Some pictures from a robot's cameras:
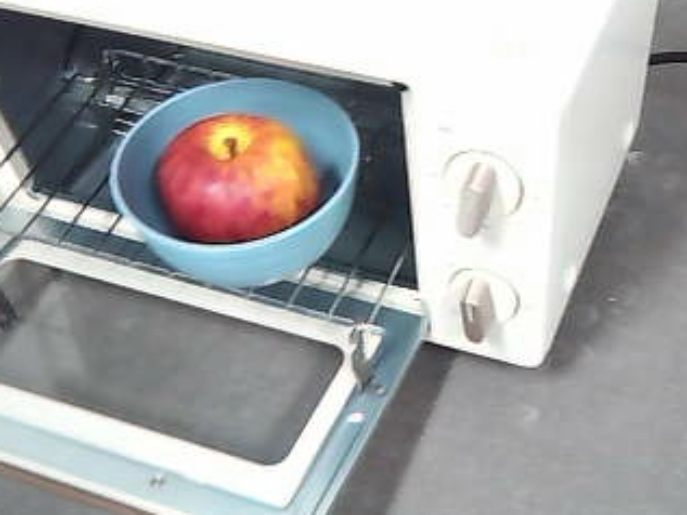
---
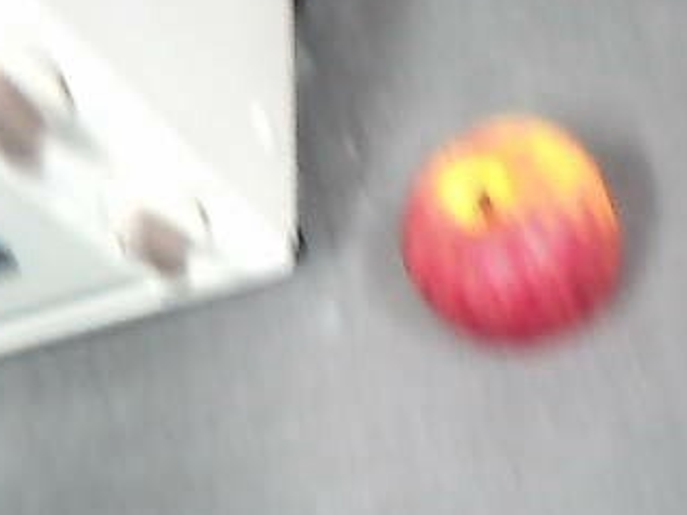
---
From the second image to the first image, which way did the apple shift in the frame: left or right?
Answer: left
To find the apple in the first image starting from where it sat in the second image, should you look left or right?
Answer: left
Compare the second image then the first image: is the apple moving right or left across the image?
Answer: left
